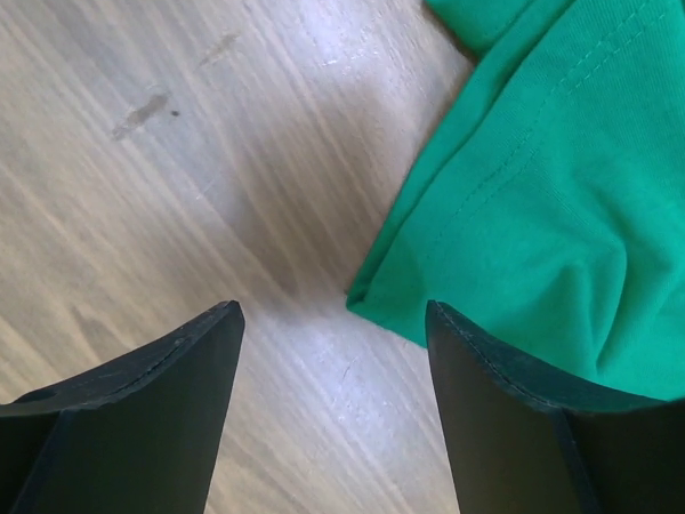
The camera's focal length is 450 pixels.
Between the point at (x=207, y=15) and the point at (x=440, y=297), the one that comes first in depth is the point at (x=207, y=15).
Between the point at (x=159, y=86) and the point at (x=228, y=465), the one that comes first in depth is the point at (x=159, y=86).
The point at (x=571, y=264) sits 161 millimeters from the camera.
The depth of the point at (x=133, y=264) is 159 millimeters.
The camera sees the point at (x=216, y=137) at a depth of 148 millimeters.
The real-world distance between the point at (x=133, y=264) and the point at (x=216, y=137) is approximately 54 millimeters.
